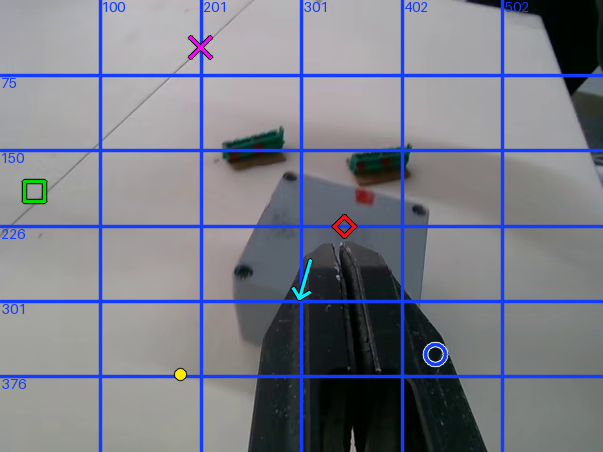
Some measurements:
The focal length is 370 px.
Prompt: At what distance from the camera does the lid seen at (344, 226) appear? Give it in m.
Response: 0.152

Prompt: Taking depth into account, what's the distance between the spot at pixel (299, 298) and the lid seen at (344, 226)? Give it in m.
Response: 0.086

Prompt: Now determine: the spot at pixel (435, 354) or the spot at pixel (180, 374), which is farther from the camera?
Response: spot at pixel (180, 374)

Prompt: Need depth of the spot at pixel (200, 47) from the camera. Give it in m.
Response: 0.355

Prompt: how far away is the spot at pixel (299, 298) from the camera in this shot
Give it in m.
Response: 0.069

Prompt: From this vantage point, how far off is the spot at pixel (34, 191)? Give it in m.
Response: 0.223

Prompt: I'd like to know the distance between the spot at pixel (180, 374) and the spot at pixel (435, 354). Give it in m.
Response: 0.125

